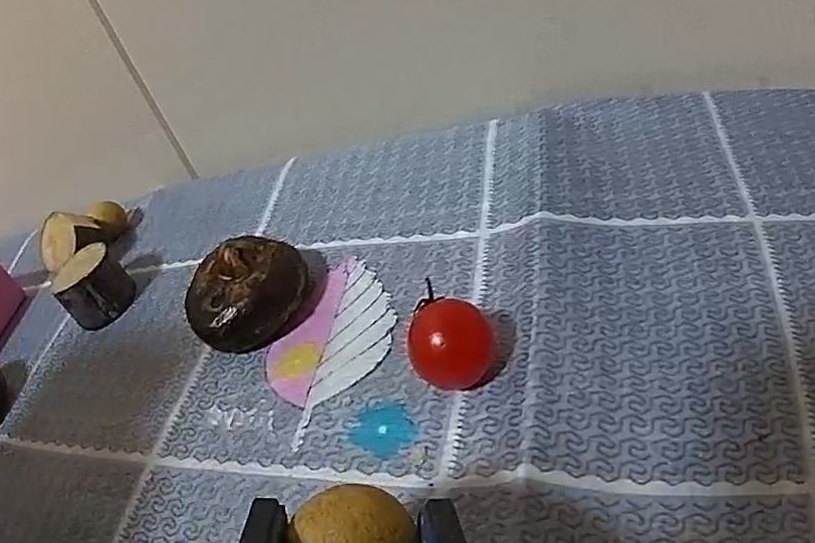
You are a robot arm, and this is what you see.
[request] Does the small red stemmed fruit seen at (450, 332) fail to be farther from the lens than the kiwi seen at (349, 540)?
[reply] no
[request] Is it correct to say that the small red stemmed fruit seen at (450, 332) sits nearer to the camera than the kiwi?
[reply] no
